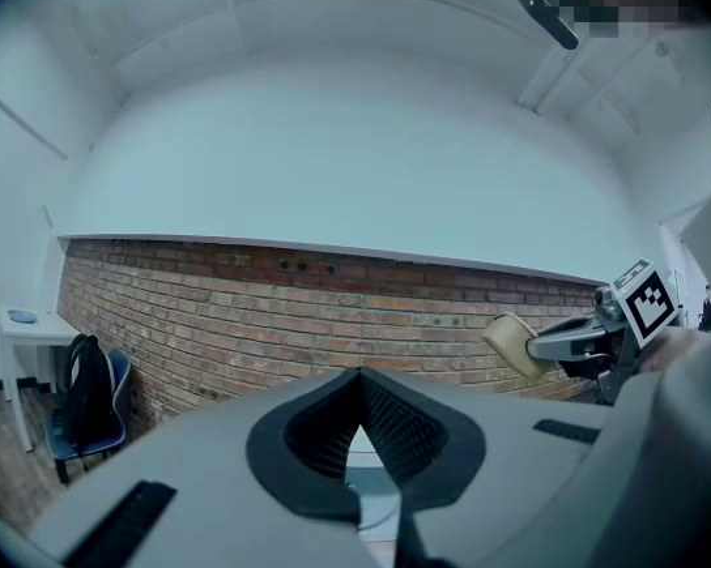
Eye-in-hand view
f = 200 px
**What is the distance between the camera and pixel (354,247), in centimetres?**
67.1

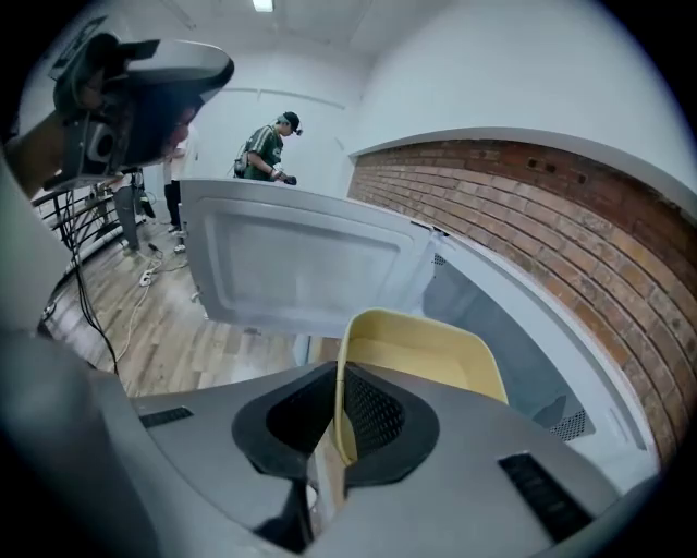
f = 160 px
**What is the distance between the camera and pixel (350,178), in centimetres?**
222.3

